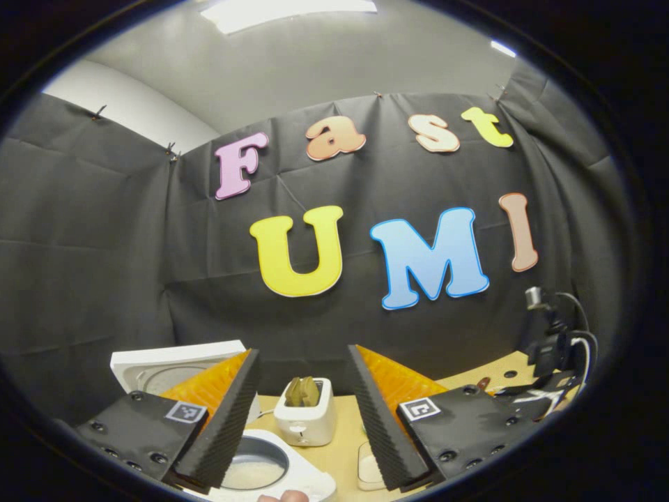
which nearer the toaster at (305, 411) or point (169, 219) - the toaster at (305, 411)
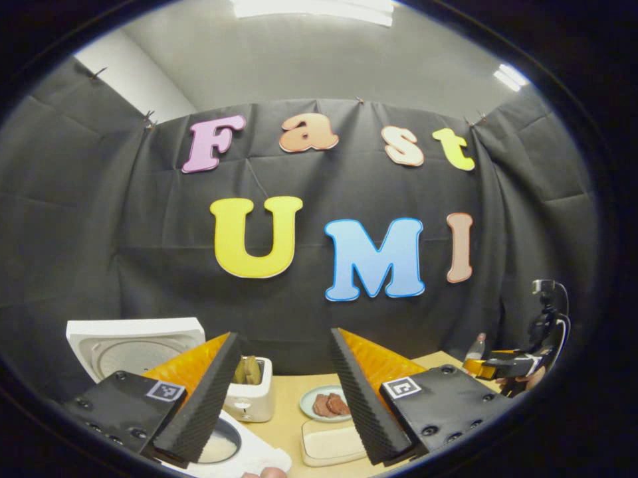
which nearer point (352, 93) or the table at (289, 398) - the table at (289, 398)
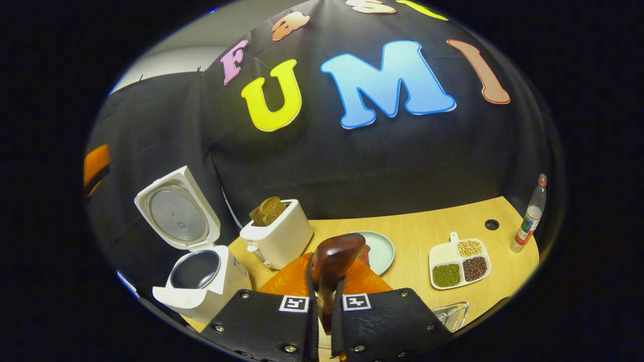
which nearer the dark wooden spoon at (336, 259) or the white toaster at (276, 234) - the dark wooden spoon
